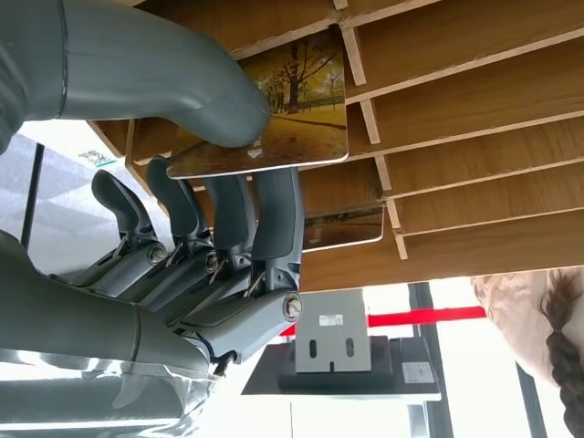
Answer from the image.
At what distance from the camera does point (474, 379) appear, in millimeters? 3033 mm
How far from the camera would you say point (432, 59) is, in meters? 0.126 m
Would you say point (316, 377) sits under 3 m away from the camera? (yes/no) Yes
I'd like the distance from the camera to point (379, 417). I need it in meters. 3.144 m
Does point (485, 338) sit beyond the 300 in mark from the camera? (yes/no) No
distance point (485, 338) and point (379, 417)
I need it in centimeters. 103.0 cm
